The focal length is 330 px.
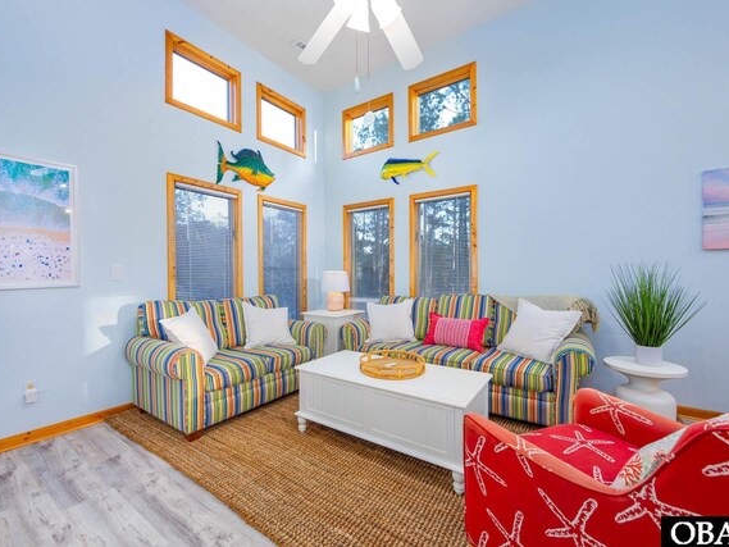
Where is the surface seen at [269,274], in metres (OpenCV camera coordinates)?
(-1.21, 0.02, 4.10)

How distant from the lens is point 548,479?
1.00 meters

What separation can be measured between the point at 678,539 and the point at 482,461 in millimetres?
513

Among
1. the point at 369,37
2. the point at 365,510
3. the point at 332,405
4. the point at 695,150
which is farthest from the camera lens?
the point at 369,37

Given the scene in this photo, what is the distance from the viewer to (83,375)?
2504mm

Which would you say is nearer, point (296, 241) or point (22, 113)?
point (22, 113)

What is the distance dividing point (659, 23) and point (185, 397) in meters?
4.75

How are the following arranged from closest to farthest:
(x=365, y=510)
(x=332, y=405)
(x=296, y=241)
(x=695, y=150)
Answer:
(x=365, y=510) → (x=332, y=405) → (x=695, y=150) → (x=296, y=241)

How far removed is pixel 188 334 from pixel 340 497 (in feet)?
5.57

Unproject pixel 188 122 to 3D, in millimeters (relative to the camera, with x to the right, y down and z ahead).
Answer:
(-1757, -1510, 3196)

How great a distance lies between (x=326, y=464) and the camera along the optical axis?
1998mm

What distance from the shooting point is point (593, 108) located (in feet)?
9.99

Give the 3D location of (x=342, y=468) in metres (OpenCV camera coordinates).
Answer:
(-0.13, 1.18, 1.96)

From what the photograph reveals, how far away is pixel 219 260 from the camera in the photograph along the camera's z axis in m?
3.55

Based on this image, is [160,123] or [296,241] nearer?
[160,123]

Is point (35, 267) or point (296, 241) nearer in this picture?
point (35, 267)

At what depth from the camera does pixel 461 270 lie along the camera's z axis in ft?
12.3

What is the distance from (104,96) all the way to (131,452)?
2.77 meters

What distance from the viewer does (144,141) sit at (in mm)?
2867

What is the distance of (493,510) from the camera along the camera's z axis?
116cm

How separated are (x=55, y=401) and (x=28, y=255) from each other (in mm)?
1098

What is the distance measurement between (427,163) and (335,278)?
1777 mm

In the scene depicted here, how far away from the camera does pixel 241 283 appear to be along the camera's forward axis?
12.0 feet
